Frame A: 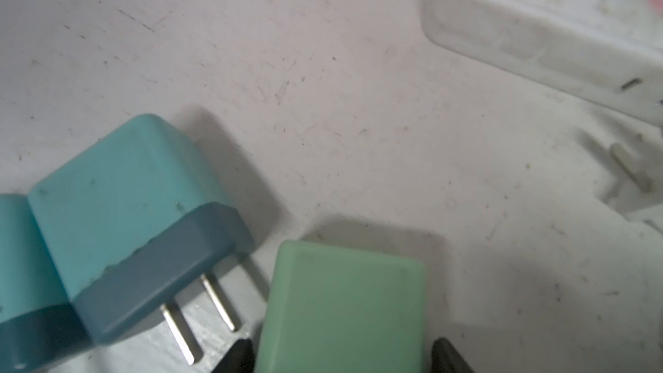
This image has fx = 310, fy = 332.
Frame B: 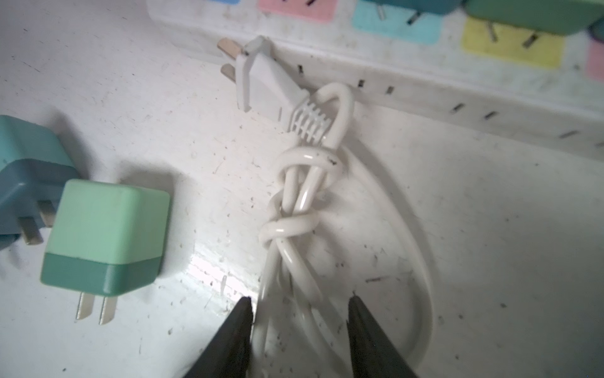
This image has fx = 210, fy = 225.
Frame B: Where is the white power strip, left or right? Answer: right
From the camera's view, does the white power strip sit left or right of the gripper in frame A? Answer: right
